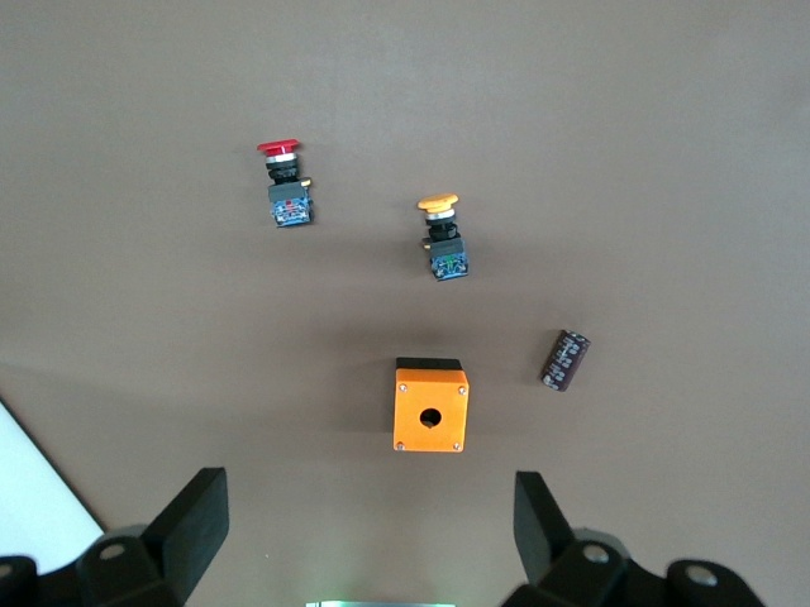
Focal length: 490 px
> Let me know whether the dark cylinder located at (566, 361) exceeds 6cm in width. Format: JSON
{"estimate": false}
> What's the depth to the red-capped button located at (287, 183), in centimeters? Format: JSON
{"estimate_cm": 45.6}
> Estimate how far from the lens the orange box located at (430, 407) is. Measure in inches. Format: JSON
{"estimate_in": 19.3}
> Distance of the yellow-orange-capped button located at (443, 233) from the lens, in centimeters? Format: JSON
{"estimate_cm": 47.5}
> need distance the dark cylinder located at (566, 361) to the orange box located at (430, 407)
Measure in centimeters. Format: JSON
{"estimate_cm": 15.5}
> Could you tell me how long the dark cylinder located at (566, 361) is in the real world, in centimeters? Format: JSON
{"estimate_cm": 6.4}
